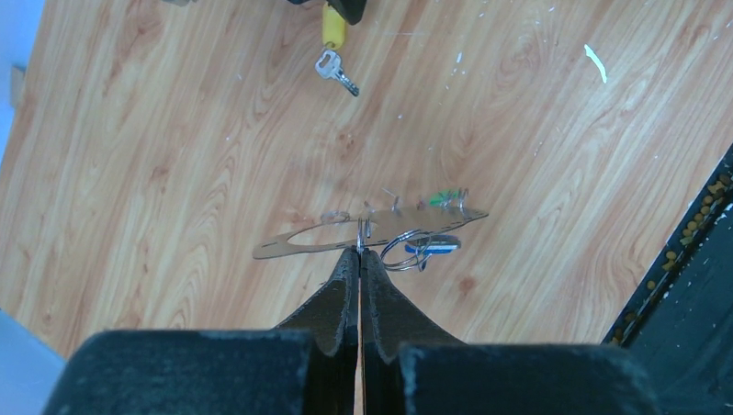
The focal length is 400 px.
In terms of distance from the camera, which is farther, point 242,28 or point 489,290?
point 242,28

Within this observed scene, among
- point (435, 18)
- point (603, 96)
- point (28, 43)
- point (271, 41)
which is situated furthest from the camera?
point (28, 43)

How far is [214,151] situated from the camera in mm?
421

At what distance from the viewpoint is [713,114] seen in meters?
0.29

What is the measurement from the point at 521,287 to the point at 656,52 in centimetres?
21.0

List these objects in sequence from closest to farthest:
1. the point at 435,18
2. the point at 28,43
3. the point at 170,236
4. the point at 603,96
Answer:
the point at 603,96 < the point at 435,18 < the point at 170,236 < the point at 28,43

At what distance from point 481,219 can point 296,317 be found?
0.29 m

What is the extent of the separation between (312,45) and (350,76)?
0.165 ft

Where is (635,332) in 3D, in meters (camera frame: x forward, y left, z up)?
(0.316, -0.216, -0.101)

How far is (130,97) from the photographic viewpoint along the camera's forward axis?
1.475ft

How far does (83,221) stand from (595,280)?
56.3 centimetres

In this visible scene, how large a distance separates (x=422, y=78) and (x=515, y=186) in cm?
12.5

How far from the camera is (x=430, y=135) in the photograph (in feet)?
1.16

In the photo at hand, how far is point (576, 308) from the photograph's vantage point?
0.33 m

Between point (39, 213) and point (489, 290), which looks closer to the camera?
point (489, 290)

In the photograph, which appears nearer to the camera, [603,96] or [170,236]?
[603,96]

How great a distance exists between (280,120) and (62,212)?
1.070 ft

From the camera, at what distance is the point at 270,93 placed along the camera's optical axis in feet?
1.30

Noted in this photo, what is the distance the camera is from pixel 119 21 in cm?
44.7

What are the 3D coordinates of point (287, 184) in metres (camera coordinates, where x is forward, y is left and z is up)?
(0.398, 0.080, 0.023)

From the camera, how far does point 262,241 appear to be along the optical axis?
0.41 meters

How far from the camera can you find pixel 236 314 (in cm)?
42.7

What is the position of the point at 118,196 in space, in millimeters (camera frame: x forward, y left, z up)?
(465, 294, 14)
